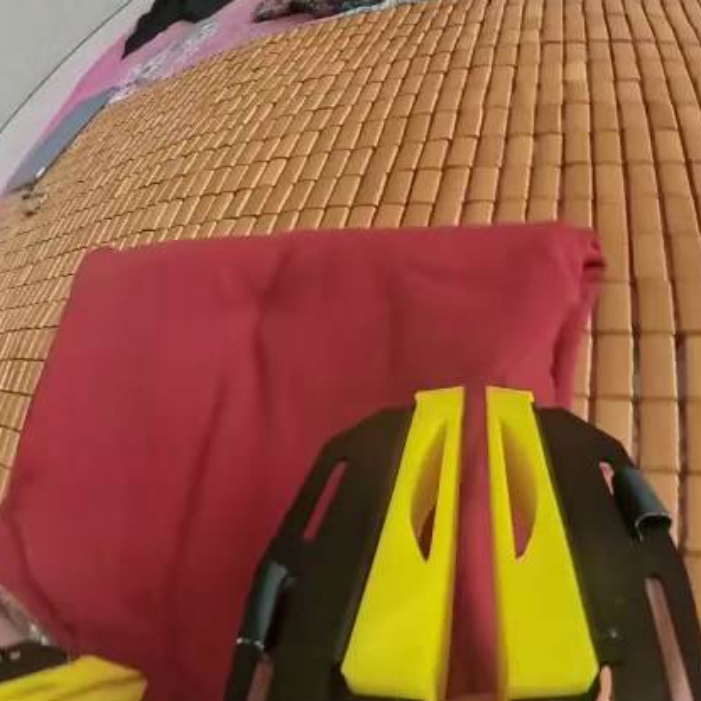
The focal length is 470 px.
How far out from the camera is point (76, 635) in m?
0.274

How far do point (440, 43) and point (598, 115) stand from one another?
0.238 m

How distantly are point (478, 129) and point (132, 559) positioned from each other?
41.3 centimetres

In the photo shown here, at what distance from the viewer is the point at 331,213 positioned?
38.3 centimetres

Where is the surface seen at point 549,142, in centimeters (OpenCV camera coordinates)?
(14.8, -16.7, 33.1)

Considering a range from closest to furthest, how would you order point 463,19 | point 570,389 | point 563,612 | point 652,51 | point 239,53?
point 563,612, point 570,389, point 652,51, point 463,19, point 239,53

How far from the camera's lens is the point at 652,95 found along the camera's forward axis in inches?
12.32

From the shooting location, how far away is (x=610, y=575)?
0.199 ft

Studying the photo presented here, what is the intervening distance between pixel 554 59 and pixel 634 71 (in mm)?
79

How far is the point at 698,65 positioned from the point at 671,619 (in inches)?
19.14

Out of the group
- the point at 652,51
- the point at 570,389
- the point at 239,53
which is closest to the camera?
the point at 570,389

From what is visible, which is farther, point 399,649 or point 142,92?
point 142,92

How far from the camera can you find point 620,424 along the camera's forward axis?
207 millimetres

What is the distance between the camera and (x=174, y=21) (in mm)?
1087

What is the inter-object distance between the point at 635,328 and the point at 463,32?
429 mm

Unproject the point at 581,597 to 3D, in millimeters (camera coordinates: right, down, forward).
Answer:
(33, 37, 59)

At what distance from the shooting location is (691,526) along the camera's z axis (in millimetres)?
168

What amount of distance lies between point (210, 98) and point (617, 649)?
0.751 m

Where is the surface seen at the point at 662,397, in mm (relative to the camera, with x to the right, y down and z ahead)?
(156, 22, 203)

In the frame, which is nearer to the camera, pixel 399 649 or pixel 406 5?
pixel 399 649

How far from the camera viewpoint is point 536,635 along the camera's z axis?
0.183 feet

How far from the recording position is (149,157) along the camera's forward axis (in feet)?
2.011

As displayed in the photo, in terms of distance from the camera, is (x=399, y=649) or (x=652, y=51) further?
(x=652, y=51)
